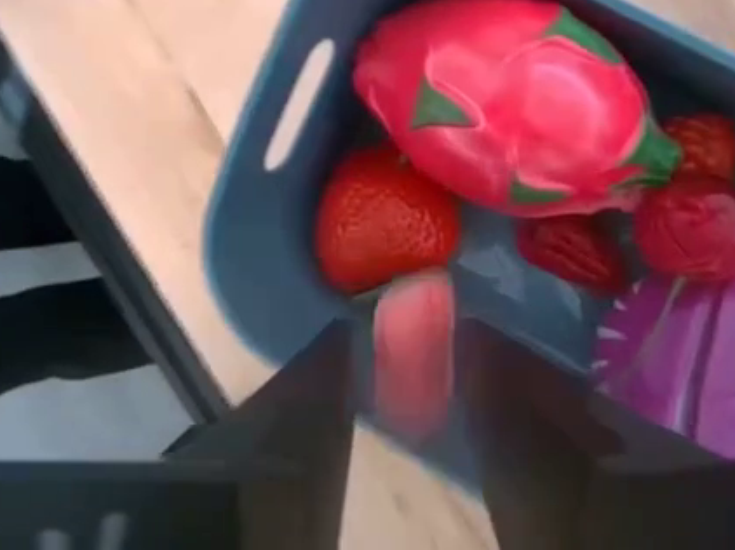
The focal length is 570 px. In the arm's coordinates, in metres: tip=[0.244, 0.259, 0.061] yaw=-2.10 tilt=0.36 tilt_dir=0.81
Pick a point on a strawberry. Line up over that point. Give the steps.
Strawberry: pixel (385, 220)
Going straight down, the gripper lands at: (417, 330)
Error right in the picture ≈ -0.017 m
Error up in the picture ≈ 0.015 m
Picture right, in the arm's axes = (cos(yaw), sin(yaw)) = (cos(-2.10), sin(-2.10)) = (-0.505, -0.863)
Picture up, in the arm's axes = (-sin(yaw), cos(yaw)) = (0.863, -0.505)
Move = error right × picture right + error up × picture up = -0.017 × (-0.505, -0.863) + 0.015 × (0.863, -0.505) = (0.022, 0.007) m
Target = tip + move = (0.244, 0.259) + (0.022, 0.007) = (0.266, 0.266) m
Length of the move = √(0.022² + 0.007²) = 0.023 m
Already lined up (within 0.02 m)? 0.023 ≥ 0.02, so no
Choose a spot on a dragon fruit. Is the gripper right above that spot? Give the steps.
Dragon fruit: pixel (512, 96)
Going straight down, the gripper lands at: (417, 330)
Error right in the picture ≈ 0.013 m
Error up in the picture ≈ 0.045 m
Picture right, in the arm's axes = (cos(yaw), sin(yaw)) = (cos(-2.10), sin(-2.10)) = (-0.505, -0.863)
Picture up, in the arm's axes = (-sin(yaw), cos(yaw)) = (0.863, -0.505)
Move = error right × picture right + error up × picture up = 0.013 × (-0.505, -0.863) + 0.045 × (0.863, -0.505) = (0.032, -0.034) m
Target = tip + move = (0.244, 0.259) + (0.032, -0.034) = (0.276, 0.225) m
Length of the move = √(0.032² + (-0.034)²) = 0.047 m
Lined up (within 0.02 m)? 0.047 ≥ 0.02, so no
